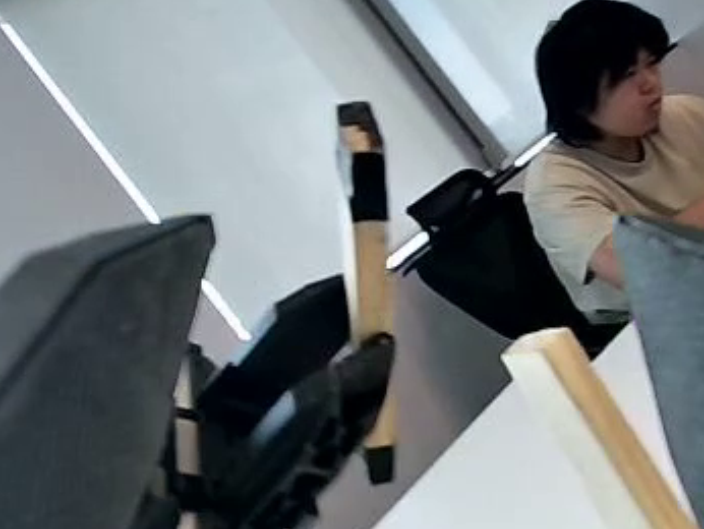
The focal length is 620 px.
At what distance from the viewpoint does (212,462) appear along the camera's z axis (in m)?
0.22

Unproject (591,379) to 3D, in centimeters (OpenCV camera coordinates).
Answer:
(9.7, 4.6, 24.9)

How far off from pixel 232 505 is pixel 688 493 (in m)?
0.16

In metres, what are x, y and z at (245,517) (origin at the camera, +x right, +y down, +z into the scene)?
(-0.033, 0.079, 0.205)

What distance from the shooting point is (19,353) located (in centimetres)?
6.5

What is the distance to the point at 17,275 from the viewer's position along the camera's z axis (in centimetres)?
7.5

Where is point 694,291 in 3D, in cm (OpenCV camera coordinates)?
(4.1, 0.3, 7.2)

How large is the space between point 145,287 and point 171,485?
0.507 feet

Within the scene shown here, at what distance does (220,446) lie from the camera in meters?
0.23

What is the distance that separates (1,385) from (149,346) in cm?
2.2

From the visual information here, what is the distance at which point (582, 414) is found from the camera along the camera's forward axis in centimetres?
24.7

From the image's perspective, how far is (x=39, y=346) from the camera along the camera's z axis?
6.6 centimetres

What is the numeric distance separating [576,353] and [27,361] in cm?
22.8

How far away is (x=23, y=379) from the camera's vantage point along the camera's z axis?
6.4 cm

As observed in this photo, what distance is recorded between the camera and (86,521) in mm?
75

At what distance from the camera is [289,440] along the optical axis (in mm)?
194
